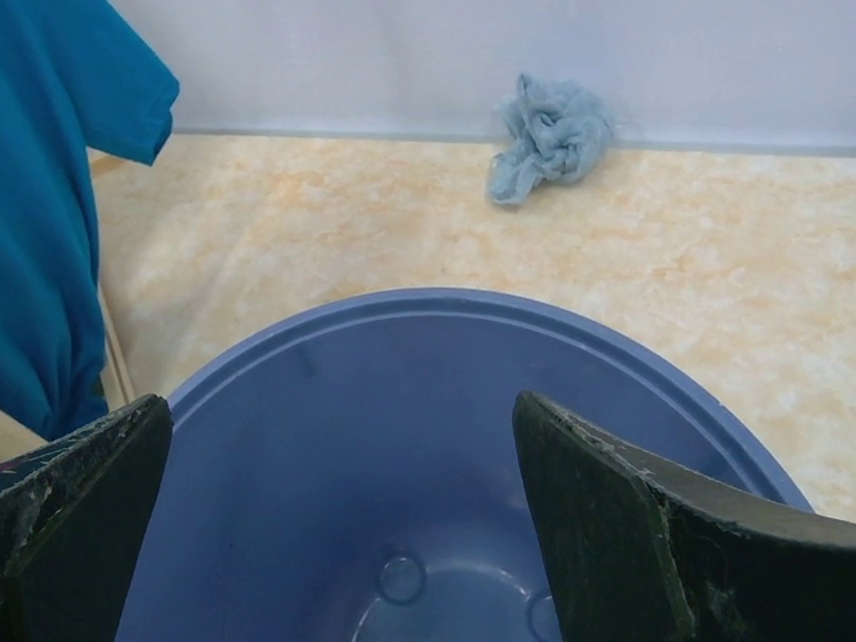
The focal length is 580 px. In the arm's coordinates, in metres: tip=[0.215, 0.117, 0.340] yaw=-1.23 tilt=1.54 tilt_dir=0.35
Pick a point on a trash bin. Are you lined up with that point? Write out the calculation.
Trash bin: at (341, 527)
Where the gripper would land, going straight down: below the picture
Gap right in the picture ≈ -0.053 m
Gap up in the picture ≈ 0.049 m
Picture right, in the arm's axes = (cos(yaw), sin(yaw)) = (cos(-1.23), sin(-1.23)) = (0.334, -0.942)
Picture up, in the arm's axes = (-sin(yaw), cos(yaw)) = (0.942, 0.334)
Move = gap right × picture right + gap up × picture up = -0.053 × (0.334, -0.942) + 0.049 × (0.942, 0.334) = (0.028, 0.066) m
Goal = tip + move = (0.215, 0.117) + (0.028, 0.066) = (0.243, 0.183) m
Distance to move = √(0.028² + 0.066²) = 0.072 m
Lined up (within 0.02 m)? 0.072 ≥ 0.02, so no
